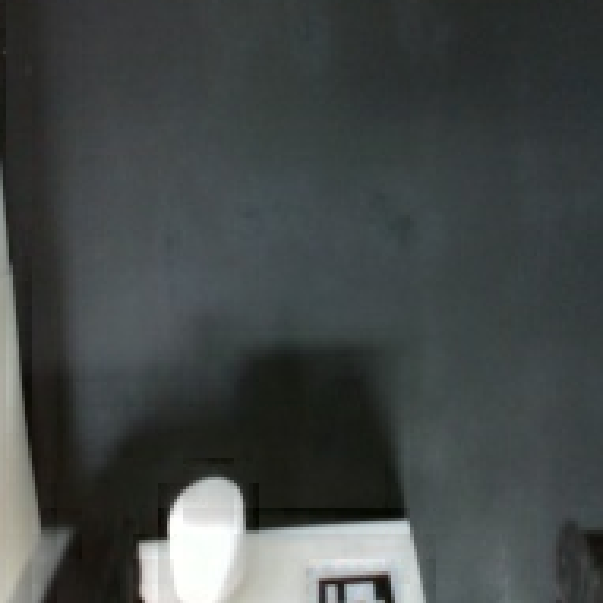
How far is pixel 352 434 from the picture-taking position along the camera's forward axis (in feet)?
0.502

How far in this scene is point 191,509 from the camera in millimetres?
128

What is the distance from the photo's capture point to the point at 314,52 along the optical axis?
137 mm

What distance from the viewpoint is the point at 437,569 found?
0.159m

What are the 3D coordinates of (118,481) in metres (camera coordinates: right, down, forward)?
(-0.057, 0.032, 0.159)

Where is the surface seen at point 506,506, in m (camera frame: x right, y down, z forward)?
(0.064, 0.036, 0.154)

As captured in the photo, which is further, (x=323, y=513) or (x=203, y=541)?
(x=323, y=513)

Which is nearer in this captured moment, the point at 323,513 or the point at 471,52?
the point at 471,52

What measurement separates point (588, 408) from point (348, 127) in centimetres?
8.7

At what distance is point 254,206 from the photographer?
14.4 cm

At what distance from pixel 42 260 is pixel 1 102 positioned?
2.7cm

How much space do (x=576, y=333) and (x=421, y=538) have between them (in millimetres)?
58

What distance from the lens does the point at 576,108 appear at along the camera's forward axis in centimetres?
13.6

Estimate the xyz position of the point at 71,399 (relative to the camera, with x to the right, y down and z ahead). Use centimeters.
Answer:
(-7.0, 1.7, 15.5)

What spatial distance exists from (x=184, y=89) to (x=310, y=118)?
35mm

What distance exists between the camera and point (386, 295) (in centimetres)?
14.6

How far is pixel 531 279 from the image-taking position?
144mm

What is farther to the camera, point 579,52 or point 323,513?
point 323,513

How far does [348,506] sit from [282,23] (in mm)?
84

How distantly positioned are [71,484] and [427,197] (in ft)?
0.395

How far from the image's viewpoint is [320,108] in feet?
0.457
